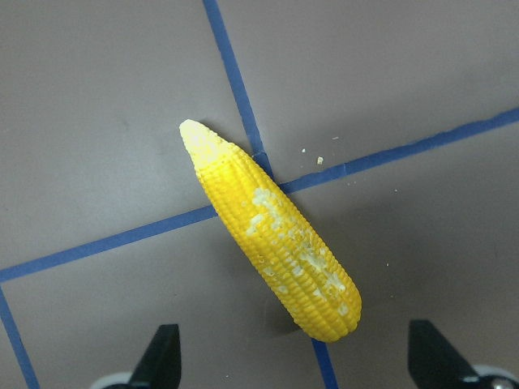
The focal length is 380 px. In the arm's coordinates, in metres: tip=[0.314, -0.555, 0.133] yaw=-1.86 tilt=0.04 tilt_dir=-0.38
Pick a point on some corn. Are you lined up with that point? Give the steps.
Corn: pixel (280, 242)
Where the gripper would land: (281, 272)
Offset right in the image ≈ -0.001 m
Offset up in the image ≈ 0.020 m
Image right, in the arm's axes = (cos(yaw), sin(yaw)) = (cos(-1.86), sin(-1.86)) = (-0.285, -0.958)
Image up, in the arm's axes = (-sin(yaw), cos(yaw)) = (0.958, -0.285)
Move = offset right × image right + offset up × image up = -0.001 × (-0.285, -0.958) + 0.020 × (0.958, -0.285) = (0.019, -0.005) m
New position = tip + move = (0.314, -0.555) + (0.019, -0.005) = (0.333, -0.560) m
Distance to move = √(0.019² + (-0.005)²) = 0.01965 m
Lined up (within 0.02 m)? 0.01965 < 0.02, so yes
